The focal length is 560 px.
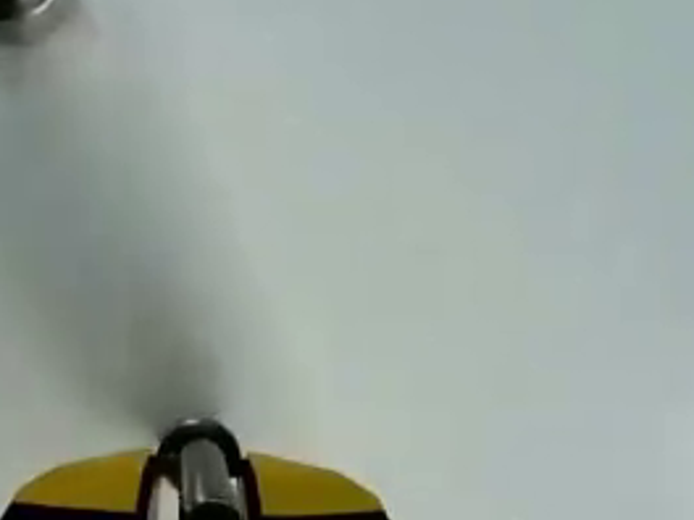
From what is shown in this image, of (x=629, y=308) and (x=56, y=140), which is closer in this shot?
(x=56, y=140)

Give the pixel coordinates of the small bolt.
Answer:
(206, 495)

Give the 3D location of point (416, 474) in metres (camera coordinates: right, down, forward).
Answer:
(0.021, 0.056, 0.141)

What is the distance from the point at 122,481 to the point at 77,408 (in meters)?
0.04

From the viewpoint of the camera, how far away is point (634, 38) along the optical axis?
0.20m

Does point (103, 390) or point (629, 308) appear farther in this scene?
point (629, 308)

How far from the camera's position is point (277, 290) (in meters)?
0.14

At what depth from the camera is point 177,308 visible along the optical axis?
0.13m

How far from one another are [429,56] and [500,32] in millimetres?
32

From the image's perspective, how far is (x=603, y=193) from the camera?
17.4cm

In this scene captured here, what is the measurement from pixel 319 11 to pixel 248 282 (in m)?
0.08

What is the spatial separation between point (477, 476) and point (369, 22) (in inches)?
5.30

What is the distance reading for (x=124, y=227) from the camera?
0.428 feet

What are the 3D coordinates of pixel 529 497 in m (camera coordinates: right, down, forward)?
(0.058, 0.069, 0.150)

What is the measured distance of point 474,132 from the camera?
0.16 m

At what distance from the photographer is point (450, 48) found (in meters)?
0.17

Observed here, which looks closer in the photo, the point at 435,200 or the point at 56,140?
the point at 56,140

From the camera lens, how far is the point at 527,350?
156 millimetres
